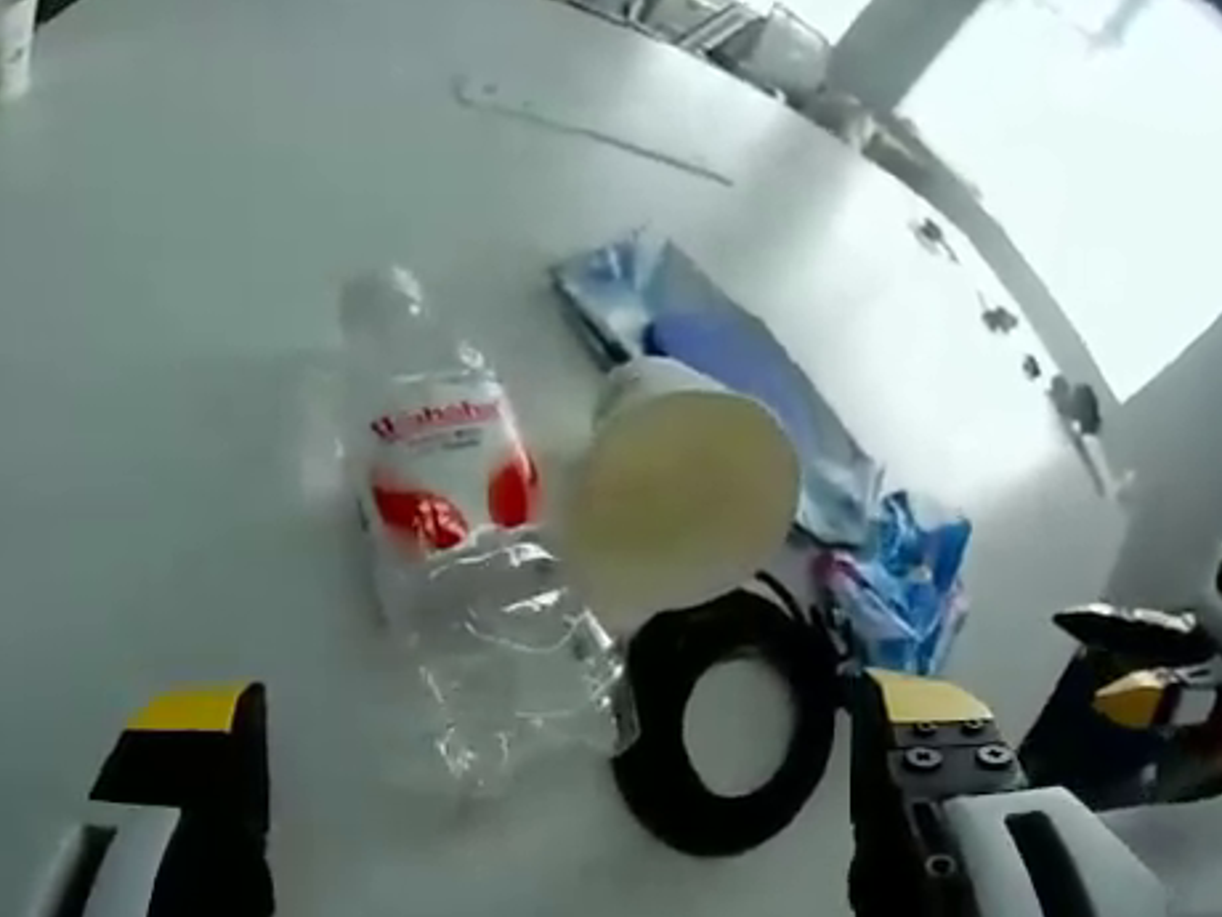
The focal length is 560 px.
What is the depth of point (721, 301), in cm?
32.8
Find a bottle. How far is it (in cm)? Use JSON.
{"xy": [474, 516], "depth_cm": 14.1}
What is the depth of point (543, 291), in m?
0.287
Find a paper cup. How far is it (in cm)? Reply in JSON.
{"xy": [686, 490], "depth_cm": 16.2}
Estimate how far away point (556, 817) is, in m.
0.155
